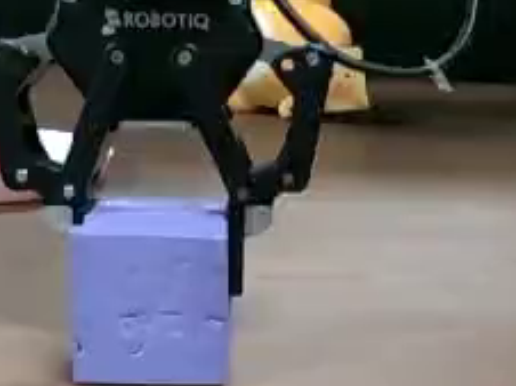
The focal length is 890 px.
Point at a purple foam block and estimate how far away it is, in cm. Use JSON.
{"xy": [149, 295], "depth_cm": 33.4}
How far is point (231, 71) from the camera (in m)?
0.330
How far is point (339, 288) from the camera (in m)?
0.467
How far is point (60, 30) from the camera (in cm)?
32.9
